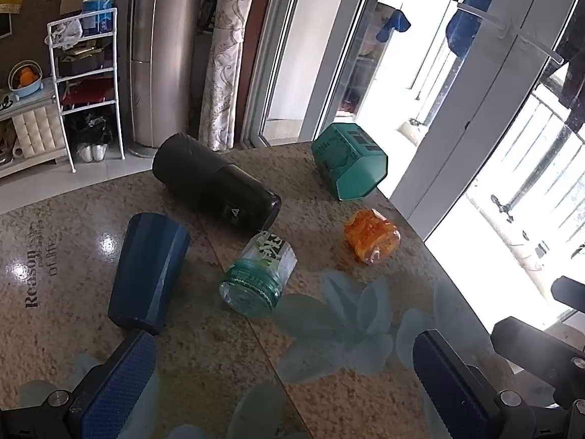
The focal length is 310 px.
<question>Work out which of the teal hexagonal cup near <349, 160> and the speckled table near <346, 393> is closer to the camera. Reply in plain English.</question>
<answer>The speckled table is nearer the lens.</answer>
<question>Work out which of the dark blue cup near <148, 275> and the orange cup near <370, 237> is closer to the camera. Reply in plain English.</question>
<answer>The dark blue cup is nearer the lens.</answer>
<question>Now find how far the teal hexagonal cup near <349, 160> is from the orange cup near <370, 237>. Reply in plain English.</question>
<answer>12.5 centimetres or so.</answer>
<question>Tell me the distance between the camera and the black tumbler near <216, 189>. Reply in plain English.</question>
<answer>Close to 36.8 centimetres.</answer>
